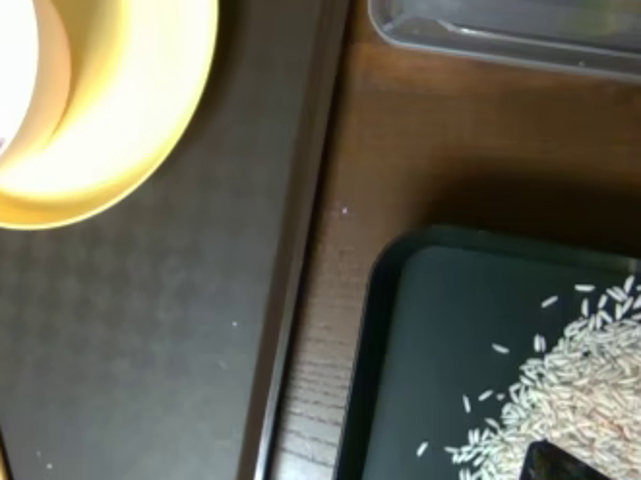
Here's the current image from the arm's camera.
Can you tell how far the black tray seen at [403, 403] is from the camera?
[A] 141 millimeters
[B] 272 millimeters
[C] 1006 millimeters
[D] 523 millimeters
[B] 272 millimeters
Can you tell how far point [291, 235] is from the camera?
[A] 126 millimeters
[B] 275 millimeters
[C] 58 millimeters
[B] 275 millimeters
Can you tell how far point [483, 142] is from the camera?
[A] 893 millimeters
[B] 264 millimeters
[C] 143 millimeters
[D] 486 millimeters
[B] 264 millimeters
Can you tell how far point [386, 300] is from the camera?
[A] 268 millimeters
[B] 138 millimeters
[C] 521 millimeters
[A] 268 millimeters
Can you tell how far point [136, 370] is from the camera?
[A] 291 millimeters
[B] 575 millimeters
[A] 291 millimeters
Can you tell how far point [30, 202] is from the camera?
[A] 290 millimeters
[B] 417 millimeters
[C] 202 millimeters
[A] 290 millimeters
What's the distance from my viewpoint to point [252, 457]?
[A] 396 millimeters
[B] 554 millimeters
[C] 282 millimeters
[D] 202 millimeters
[C] 282 millimeters
